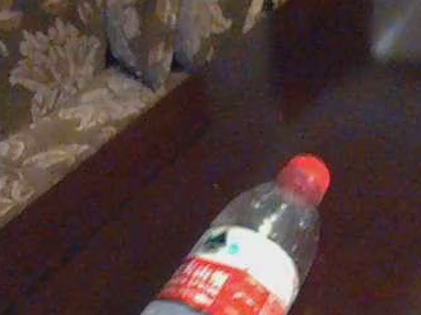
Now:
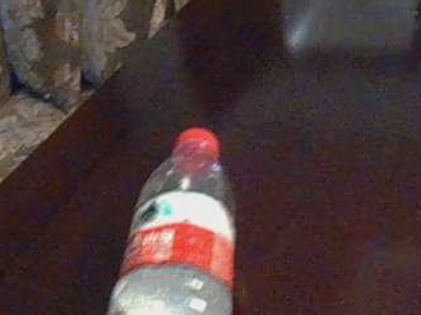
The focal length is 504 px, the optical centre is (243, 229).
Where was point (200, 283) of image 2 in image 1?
moved
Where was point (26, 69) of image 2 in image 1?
[122, 45]
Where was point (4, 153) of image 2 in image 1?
[92, 123]
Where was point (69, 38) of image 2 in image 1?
[167, 20]
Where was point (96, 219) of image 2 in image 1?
[196, 186]
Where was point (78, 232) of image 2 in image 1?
[178, 196]
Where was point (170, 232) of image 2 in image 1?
moved
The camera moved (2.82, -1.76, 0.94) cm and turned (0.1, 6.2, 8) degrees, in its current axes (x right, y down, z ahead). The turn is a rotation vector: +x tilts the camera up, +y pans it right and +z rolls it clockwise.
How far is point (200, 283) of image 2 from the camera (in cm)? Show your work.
Same point in image 1: it moved, so can't triangulate
Depth by eye: about 24.7 cm
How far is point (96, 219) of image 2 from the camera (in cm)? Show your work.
Same point in image 1: (196, 186)
Lens distortion: small
With the camera's turn undone = (196, 186) rotated by (-0.1, -6.2, -8) degrees = (135, 197)
Parallax in x = 135 - 96 = 39 px
Pixels from centre = 135 - 243 = -108 px
Depth = (focal length * move right - pixels from centre * move ahead) / parallax = (504 * 2.82 - (-108) * 0.94) / 39 = (1421.28 - (-101.52)) / 39 = 1522.8 / 39 = 39.0 cm
